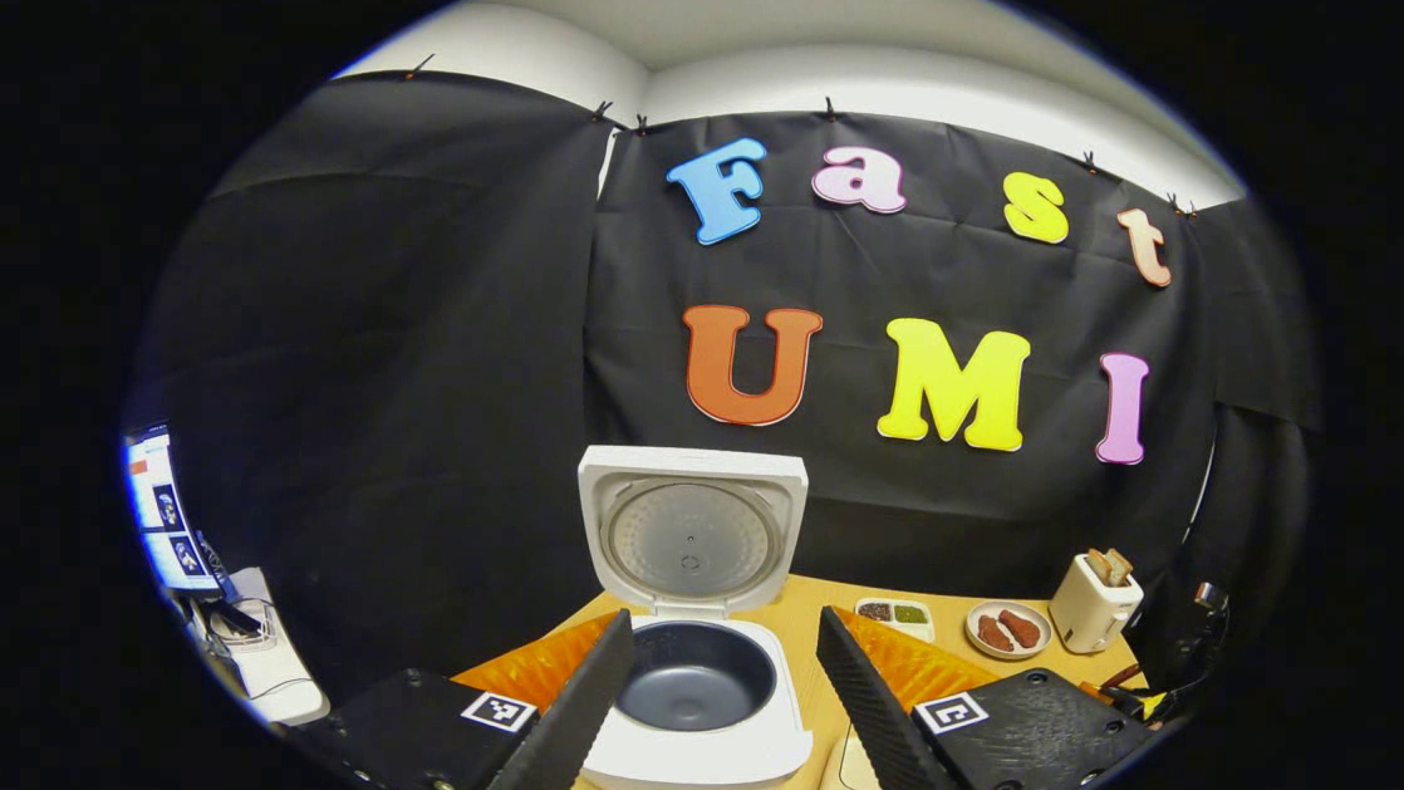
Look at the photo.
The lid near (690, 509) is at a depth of 42.0 centimetres.
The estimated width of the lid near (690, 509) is 23.9 centimetres.
